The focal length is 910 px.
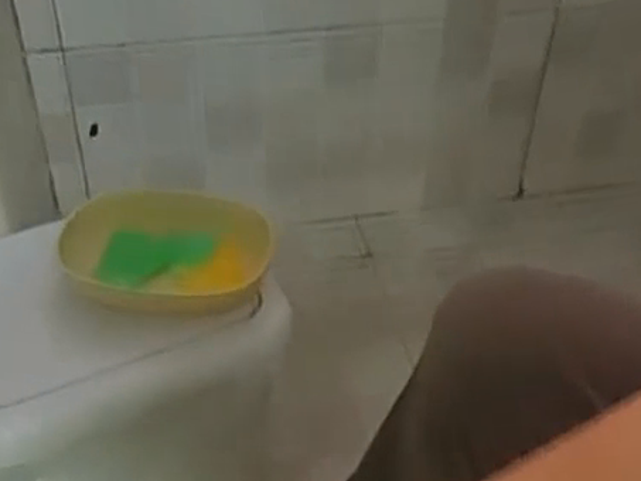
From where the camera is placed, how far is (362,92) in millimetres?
1214

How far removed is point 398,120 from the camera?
4.166 ft

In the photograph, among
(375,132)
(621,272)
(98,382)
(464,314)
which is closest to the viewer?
(464,314)

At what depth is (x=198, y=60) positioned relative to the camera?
1.099 meters

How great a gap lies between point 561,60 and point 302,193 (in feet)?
1.295

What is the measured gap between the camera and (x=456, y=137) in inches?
51.73

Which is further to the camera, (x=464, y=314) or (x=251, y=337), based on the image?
(x=251, y=337)

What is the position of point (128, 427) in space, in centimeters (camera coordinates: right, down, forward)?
(-13.0, 12.7, 61.3)

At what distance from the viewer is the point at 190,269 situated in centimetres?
65.7

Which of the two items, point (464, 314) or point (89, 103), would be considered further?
point (89, 103)

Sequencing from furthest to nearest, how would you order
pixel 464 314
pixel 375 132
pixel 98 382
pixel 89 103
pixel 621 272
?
pixel 621 272 → pixel 375 132 → pixel 89 103 → pixel 98 382 → pixel 464 314

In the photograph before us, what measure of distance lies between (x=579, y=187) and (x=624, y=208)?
0.294ft

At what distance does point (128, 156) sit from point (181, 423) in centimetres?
58.1

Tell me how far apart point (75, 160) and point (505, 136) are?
2.016 ft

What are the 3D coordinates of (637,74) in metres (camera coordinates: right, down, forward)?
(0.444, -0.233, 1.265)

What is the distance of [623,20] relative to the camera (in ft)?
3.920

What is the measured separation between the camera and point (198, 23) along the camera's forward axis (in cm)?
106.3

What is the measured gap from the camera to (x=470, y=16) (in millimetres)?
1158

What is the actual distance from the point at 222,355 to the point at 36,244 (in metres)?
0.182

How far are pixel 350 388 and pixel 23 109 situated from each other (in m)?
0.495

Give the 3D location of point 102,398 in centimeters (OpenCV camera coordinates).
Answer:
(-14.4, 10.4, 59.9)

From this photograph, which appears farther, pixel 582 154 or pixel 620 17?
pixel 582 154

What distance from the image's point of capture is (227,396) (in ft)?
2.128
